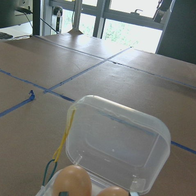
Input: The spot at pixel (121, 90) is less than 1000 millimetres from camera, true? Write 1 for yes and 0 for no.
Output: 1
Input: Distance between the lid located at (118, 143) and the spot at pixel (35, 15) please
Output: 975 millimetres
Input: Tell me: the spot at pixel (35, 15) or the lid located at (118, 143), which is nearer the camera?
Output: The lid located at (118, 143)
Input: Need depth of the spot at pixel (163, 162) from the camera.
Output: 208 millimetres
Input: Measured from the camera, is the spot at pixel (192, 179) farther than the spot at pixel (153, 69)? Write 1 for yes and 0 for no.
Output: 0
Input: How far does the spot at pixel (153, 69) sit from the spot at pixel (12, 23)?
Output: 704 millimetres
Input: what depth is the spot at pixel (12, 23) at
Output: 904 millimetres
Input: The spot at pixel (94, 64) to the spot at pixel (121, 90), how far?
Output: 225 millimetres
